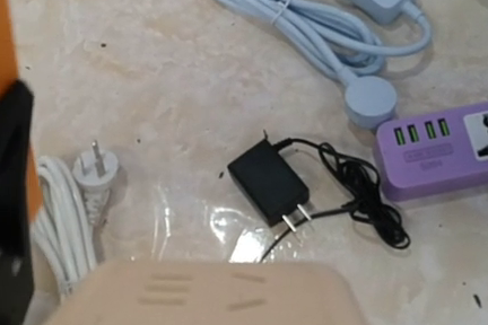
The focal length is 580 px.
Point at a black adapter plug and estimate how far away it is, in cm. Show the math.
Pixel: (261, 173)
Edge pixels: (245, 152), (293, 212)
Size in pixels = √((293 - 245)² + (212 - 152)²) = 77 px
Actual size ≈ 5.3 cm
Depth = focal length · actual size / size in pixels = 580 · 5.3 / 77 = 39.9 cm
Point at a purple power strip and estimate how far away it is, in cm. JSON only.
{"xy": [446, 150], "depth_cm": 36.2}
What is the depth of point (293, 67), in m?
0.448
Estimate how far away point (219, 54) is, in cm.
46.8
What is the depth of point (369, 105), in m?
0.382
